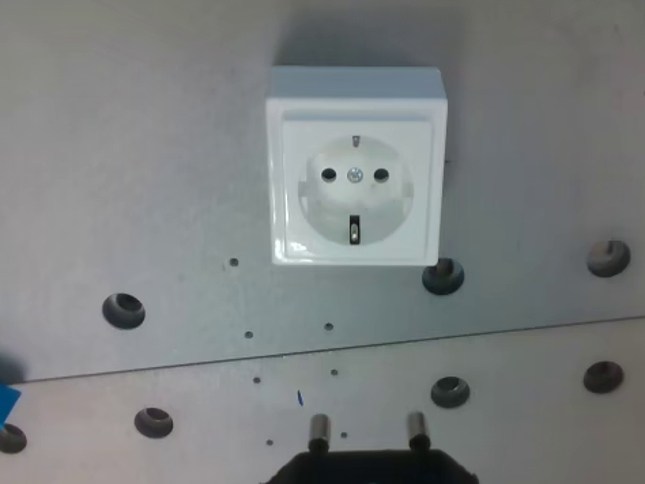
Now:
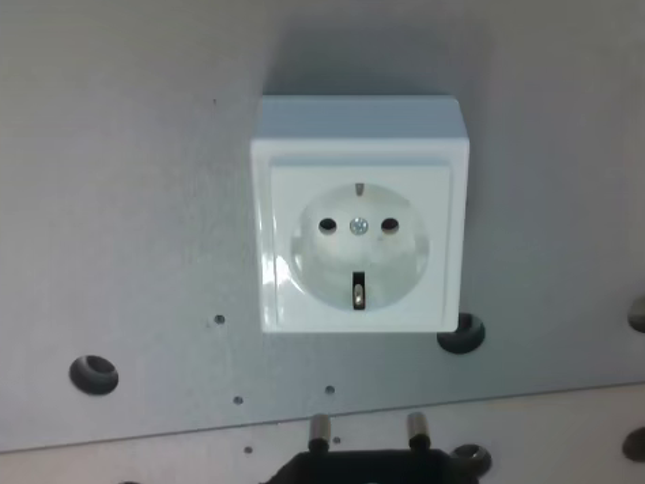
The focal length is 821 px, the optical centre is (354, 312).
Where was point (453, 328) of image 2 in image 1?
[434, 263]
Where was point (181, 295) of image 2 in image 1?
[201, 240]
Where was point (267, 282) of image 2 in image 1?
[277, 220]
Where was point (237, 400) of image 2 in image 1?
[248, 334]
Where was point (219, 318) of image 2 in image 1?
[233, 261]
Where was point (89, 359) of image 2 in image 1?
[119, 297]
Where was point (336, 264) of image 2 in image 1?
[336, 207]
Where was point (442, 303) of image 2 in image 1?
[425, 239]
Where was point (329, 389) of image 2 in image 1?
[328, 326]
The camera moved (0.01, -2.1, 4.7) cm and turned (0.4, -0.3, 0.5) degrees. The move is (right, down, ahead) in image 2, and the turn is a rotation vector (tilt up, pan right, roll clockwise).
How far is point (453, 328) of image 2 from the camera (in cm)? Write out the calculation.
Match in image 1: (434, 263)
Lens distortion: small
Without the rotation = (434, 263) rotated by (-0.4, 0.3, -0.5) degrees = (438, 268)
Disparity in y = 268 - 328 = -60 px
Pixels from centre = 268 - 312 = -44 px
Depth = (focal length · move down - pixels from centre · move ahead) / disparity = (821 · (-2.1) - (-44) · 4.7) / (-60) = (-1724.1 - (-206.8)) / (-60) = -1517.3 / (-60) = 25.3 cm
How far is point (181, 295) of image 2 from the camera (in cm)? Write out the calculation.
Match in image 1: (201, 240)
Lens distortion: small
Without the rotation = (201, 240) rotated by (-0.4, 0.3, -0.5) degrees = (205, 247)
Disparity in y = 247 - 295 = -48 px
Pixels from centre = 247 - 312 = -65 px
Depth = (focal length · move down - pixels from centre · move ahead) / disparity = (821 · (-2.1) - (-65) · 4.7) / (-48) = (-1724.1 - (-305.5)) / (-48) = -1418.6 / (-48) = 29.6 cm
